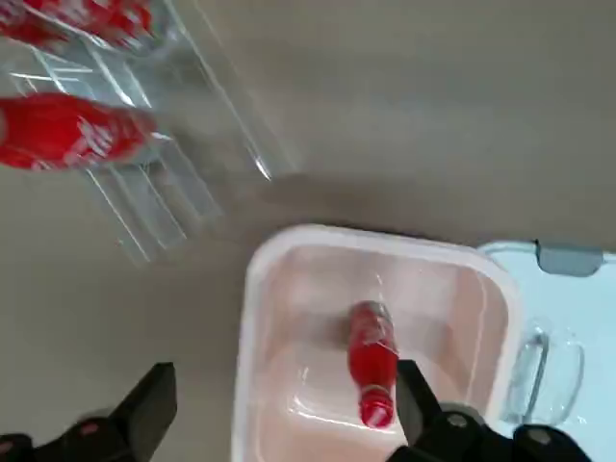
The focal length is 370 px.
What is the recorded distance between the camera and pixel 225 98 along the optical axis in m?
0.439

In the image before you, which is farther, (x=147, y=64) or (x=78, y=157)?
(x=147, y=64)

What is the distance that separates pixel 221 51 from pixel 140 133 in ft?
0.532

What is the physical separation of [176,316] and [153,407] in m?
0.408

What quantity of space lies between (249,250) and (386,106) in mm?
237

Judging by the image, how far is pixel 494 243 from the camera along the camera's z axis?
0.429m

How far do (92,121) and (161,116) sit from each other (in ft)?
0.627

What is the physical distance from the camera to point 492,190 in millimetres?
419

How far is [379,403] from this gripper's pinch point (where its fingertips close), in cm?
17.3

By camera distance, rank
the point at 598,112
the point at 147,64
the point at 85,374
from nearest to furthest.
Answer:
1. the point at 598,112
2. the point at 147,64
3. the point at 85,374

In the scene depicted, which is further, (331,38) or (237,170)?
(237,170)

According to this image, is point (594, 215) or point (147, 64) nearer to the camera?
point (594, 215)

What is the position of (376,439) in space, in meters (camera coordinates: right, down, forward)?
(0.089, 0.273, 0.489)

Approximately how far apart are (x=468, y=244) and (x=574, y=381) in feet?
0.687

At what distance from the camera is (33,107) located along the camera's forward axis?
235mm

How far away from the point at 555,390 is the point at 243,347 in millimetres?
382

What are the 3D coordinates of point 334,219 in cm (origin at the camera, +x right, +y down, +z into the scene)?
(3.0, -1.5, 45.1)

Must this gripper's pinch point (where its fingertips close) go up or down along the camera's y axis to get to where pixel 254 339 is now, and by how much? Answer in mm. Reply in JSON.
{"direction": "down", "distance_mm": 44}

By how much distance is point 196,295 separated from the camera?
0.493 m

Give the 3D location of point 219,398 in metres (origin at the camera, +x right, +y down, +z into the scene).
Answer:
(-0.125, 0.233, 0.518)

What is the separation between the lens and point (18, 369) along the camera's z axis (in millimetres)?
550

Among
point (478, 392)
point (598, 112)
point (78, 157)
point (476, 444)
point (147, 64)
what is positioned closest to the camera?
point (476, 444)

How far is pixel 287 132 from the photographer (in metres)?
0.437

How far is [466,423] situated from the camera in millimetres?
93

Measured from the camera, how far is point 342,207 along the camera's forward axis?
1.465 feet

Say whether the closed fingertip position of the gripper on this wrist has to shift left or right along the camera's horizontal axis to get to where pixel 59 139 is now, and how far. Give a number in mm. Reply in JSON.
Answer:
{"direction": "left", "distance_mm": 159}

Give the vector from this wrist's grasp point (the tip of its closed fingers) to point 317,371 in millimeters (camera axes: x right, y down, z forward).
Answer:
(19, 127, 333)
